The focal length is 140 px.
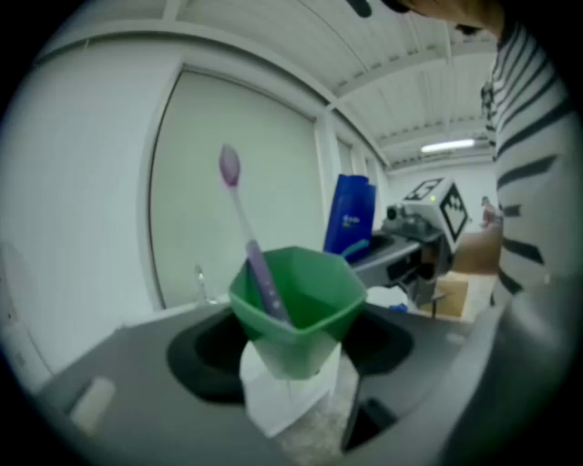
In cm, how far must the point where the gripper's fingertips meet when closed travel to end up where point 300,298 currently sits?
0.6

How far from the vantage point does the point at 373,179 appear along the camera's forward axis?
8.595ft

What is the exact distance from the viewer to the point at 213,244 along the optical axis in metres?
0.78

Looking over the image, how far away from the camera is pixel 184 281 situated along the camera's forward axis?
0.65m

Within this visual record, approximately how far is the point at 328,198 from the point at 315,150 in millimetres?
642

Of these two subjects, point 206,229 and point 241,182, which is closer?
point 206,229

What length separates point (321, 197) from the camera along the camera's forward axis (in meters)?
1.55

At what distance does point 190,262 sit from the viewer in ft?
2.24

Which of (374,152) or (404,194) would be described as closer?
(374,152)

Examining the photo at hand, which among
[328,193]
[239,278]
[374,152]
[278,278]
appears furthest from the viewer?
[374,152]

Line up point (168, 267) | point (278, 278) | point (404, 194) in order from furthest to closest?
point (404, 194)
point (168, 267)
point (278, 278)

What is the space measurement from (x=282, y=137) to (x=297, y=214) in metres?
0.78

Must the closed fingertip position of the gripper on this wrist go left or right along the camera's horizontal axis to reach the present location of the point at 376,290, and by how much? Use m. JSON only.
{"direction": "right", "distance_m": 0.605}

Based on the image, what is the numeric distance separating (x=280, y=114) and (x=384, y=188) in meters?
3.27

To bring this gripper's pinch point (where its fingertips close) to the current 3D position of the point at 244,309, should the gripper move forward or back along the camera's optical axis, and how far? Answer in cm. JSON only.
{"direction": "back", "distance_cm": 5.8}

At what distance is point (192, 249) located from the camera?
0.70 meters

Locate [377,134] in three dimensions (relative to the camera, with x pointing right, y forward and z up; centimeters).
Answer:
(171.9, 217.0, 200.6)

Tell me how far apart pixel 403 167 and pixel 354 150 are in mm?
2404

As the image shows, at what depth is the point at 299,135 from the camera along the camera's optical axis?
4.463 ft

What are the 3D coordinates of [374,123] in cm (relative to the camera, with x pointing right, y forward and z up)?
(146.8, 185.1, 196.5)

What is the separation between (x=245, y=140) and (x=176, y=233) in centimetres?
84.4

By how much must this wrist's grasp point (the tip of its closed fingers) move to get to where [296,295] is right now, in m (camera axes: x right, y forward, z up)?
(-0.005, -0.005, 0.003)

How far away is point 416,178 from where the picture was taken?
122.12 inches

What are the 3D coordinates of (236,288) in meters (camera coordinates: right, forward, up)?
(-0.030, 0.068, -0.030)

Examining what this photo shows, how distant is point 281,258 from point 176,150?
102.5 centimetres

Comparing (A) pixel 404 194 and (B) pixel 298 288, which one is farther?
(A) pixel 404 194

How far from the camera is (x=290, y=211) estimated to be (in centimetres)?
122.5
